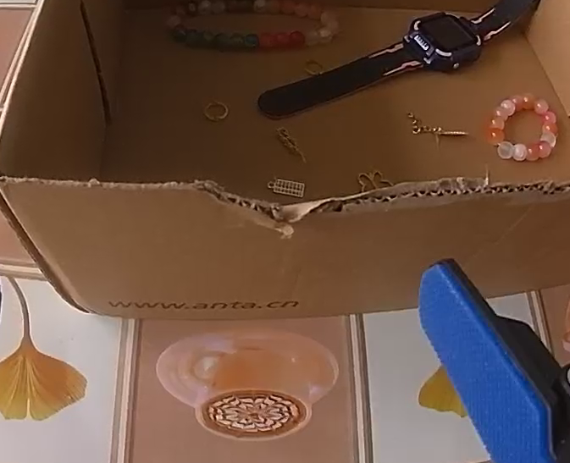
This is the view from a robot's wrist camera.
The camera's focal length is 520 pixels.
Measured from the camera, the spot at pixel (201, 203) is 0.130 m away.
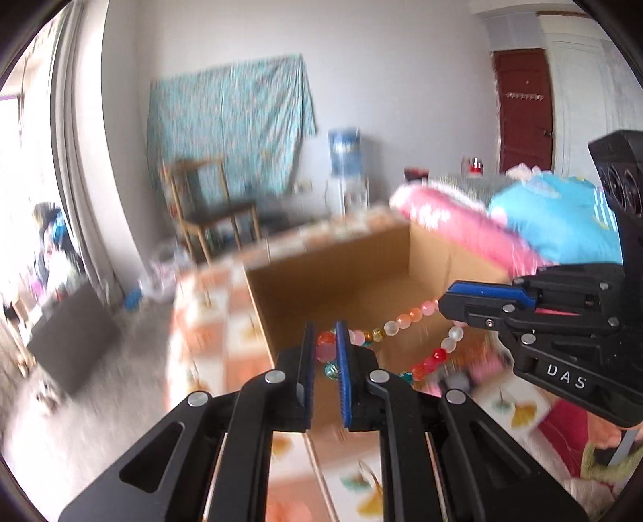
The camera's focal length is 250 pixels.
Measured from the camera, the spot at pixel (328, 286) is 0.424 m away.
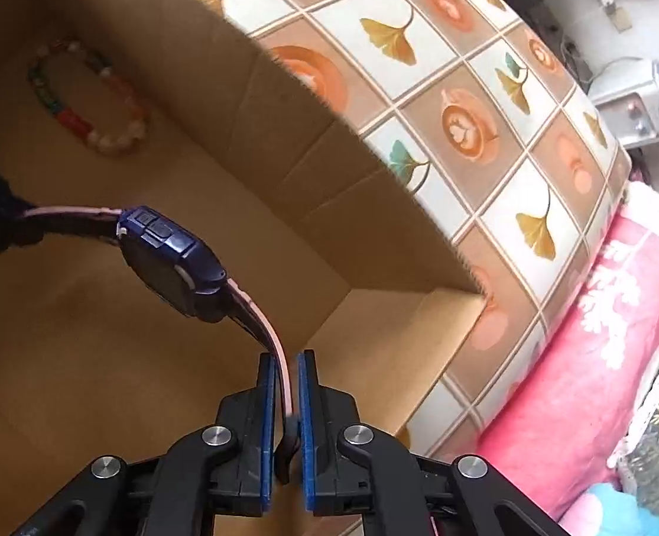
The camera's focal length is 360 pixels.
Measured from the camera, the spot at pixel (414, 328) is 0.135 m away.
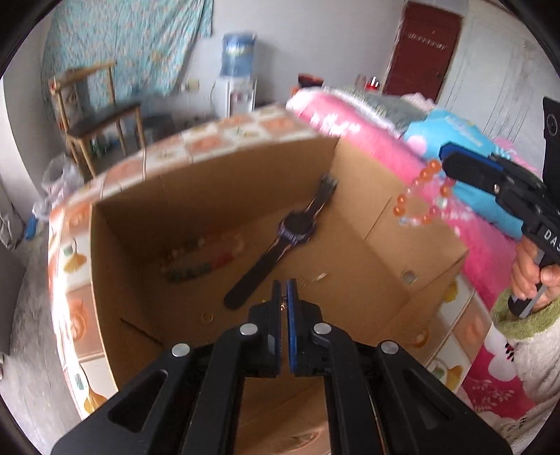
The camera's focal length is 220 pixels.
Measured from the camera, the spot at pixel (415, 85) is 1.701 m away.
